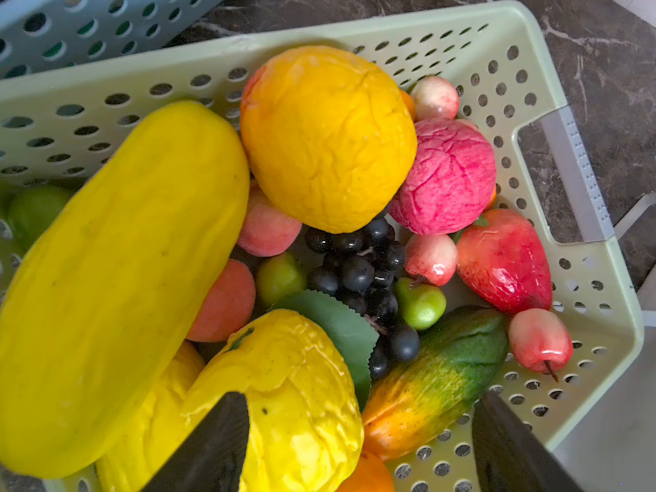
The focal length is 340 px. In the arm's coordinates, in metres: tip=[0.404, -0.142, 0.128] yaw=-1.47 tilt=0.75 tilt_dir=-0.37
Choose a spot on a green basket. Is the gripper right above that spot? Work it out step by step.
Green basket: pixel (88, 77)
Where the gripper would land: (318, 383)
Gap right in the image ≈ -0.081 m
Gap up in the image ≈ 0.097 m
Image right, in the arm's axes = (cos(yaw), sin(yaw)) = (cos(-1.47), sin(-1.47)) = (0.101, -0.995)
Image up, in the arm's axes = (-sin(yaw), cos(yaw)) = (0.995, 0.101)
Move = gap right × image right + gap up × image up = -0.081 × (0.101, -0.995) + 0.097 × (0.995, 0.101) = (0.088, 0.090) m
New position = tip + move = (0.404, -0.142) + (0.088, 0.090) = (0.492, -0.052) m
Length of the move = √(0.088² + 0.090²) = 0.126 m
Lined up (within 0.02 m)? 0.126 ≥ 0.02, so no
